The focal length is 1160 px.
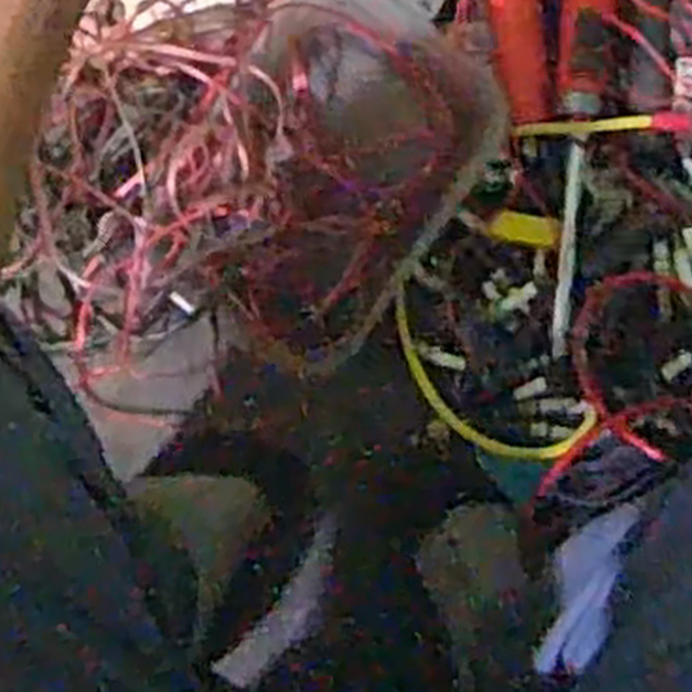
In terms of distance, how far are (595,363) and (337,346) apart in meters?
0.182

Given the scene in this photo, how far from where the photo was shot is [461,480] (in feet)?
2.652

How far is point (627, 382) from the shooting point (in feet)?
2.601

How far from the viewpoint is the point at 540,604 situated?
2.539 feet

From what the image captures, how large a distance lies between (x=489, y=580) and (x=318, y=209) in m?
0.286

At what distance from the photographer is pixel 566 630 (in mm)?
677

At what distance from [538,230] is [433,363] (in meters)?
0.122

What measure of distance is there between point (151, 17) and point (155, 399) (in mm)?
285

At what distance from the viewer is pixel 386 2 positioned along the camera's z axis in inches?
32.33

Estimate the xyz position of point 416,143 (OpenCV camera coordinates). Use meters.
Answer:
(0.051, -0.146, 0.836)

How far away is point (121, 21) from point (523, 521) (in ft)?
1.529

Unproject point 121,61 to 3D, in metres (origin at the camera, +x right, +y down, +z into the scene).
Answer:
(-0.161, -0.204, 0.829)

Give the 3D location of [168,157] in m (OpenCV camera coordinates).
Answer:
(-0.119, -0.127, 0.776)

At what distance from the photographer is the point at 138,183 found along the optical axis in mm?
780

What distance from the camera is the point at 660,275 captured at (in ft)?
2.599

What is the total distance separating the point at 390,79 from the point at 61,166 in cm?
24.4

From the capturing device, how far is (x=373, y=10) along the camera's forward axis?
32.30 inches

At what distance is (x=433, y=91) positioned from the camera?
32.74 inches
